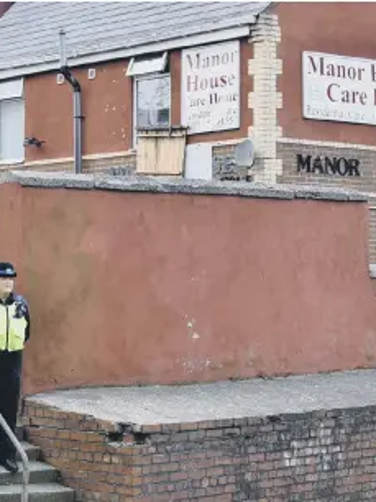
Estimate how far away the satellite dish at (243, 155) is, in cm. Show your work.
Edge pixels: (246, 138), (246, 167)
Physical span ≈ 40.2 cm
Apparent span = 167 - 138 = 29 px
Focal length ≈ 1370 px
Depth = focal length * physical span / apparent span = 1370 * 40.2 / 29 = 1899.1 cm
